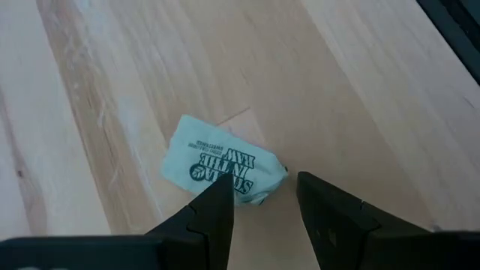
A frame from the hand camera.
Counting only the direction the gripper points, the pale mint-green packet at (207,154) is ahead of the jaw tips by 1.5 cm.
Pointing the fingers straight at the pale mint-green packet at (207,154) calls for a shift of 2.8 cm to the left and 0.6 cm up.
